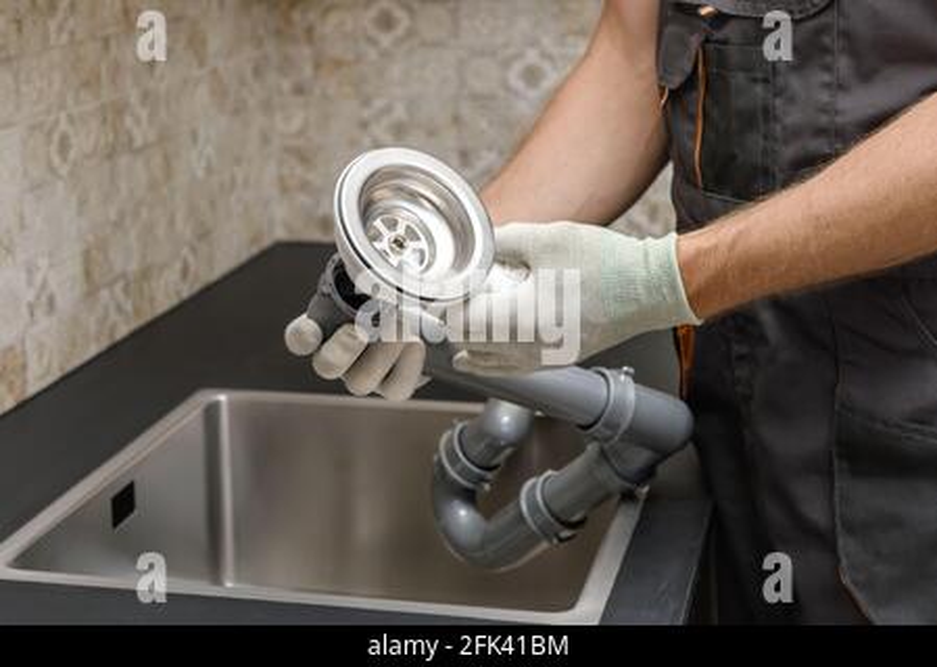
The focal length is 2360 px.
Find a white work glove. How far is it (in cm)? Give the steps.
Position in the image: (602, 294)
Endpoints: (460, 347), (677, 265)
Size in the image = √((677 - 460)² + (347 - 265)²) = 232 px
Real size ≈ 15.4 cm
Distance = focal length × real size / size in the image = 2360 × 15.4 / 232 = 156.7 cm
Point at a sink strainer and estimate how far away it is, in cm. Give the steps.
Position in the image: (412, 228)
Endpoints: (343, 174), (481, 284)
Size in the image = √((481 - 343)² + (284 - 174)²) = 176 px
Real size ≈ 11.4 cm
Distance = focal length × real size / size in the image = 2360 × 11.4 / 176 = 152.9 cm
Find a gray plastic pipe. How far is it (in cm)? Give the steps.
Position in the image: (508, 422)
Endpoints: (307, 313), (641, 484)
Size in the image = √((641 - 307)² + (484 - 313)²) = 375 px
Real size ≈ 27.9 cm
Distance = focal length × real size / size in the image = 2360 × 27.9 / 375 = 175.6 cm
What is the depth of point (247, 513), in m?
2.041
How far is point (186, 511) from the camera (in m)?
1.969
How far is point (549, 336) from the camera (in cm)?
154.9
